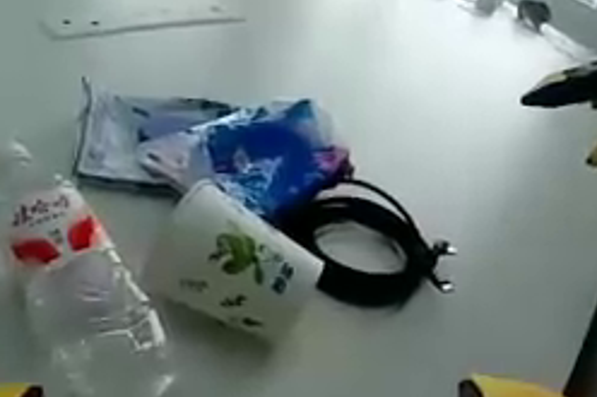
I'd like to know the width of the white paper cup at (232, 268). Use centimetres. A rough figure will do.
Approximately 6cm.
